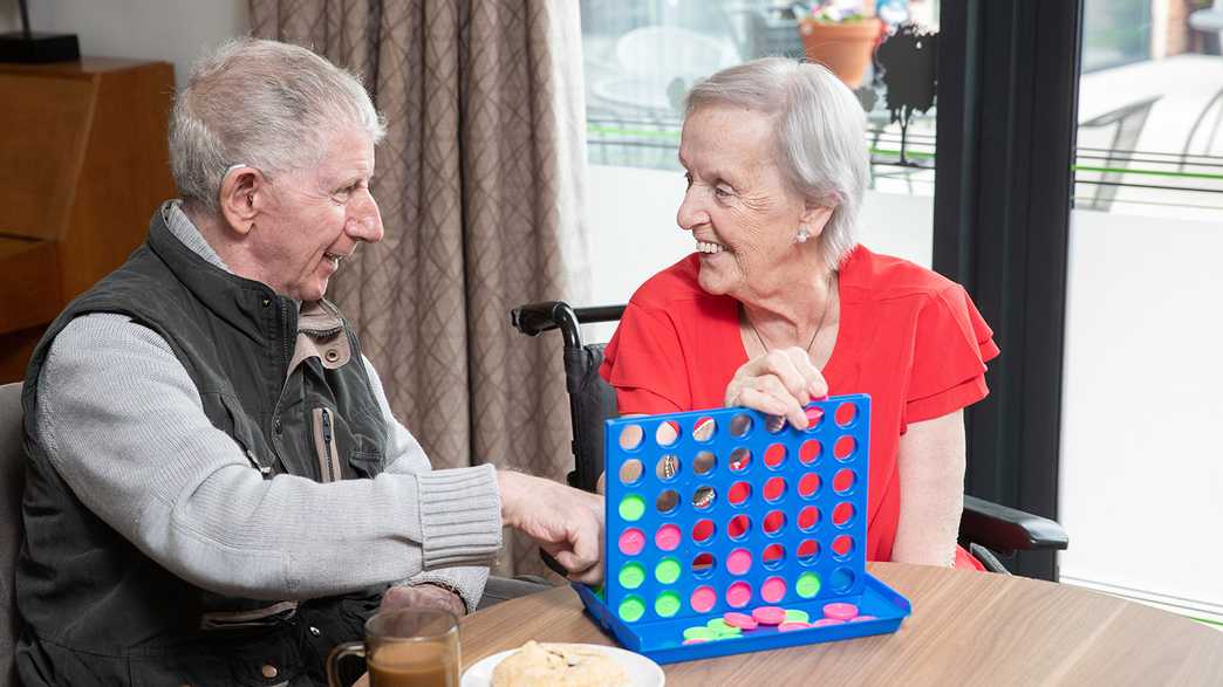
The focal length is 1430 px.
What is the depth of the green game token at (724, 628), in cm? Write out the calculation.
Edges: (709, 630), (743, 623)
Real size ≈ 3.4 cm
Size in the image = √((743 − 709)² + (630 − 623)²) = 35 px
Depth = focal length × real size ÷ size in the image = 1430 × 3.4 ÷ 35 = 138.9 cm
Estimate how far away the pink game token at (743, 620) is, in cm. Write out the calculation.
Edges: (723, 617), (758, 625)
Real size ≈ 3.6 cm
Size in the image = √((758 − 723)² + (625 − 617)²) = 36 px
Depth = focal length × real size ÷ size in the image = 1430 × 3.6 ÷ 36 = 143.0 cm
